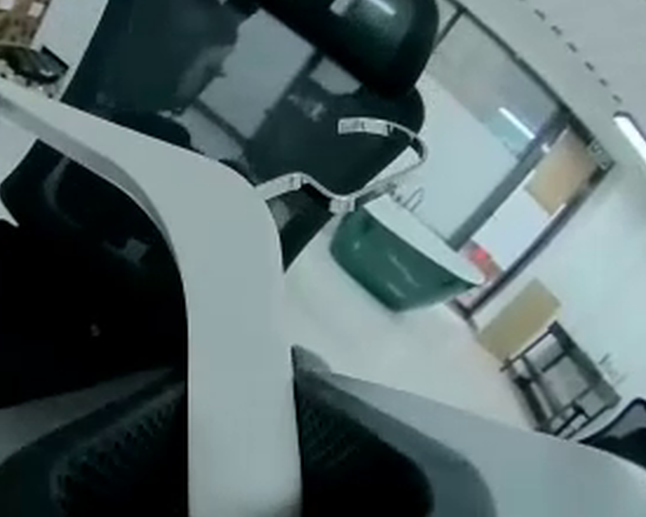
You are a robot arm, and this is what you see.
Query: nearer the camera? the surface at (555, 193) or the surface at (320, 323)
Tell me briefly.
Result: The surface at (320, 323), I think.
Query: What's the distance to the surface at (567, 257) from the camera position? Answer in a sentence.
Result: The depth is 17 feet.
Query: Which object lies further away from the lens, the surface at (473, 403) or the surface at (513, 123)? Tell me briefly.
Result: The surface at (513, 123), I'd say.
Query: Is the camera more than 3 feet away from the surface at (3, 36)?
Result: Yep
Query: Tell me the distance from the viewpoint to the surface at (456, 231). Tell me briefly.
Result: 18 feet, roughly.
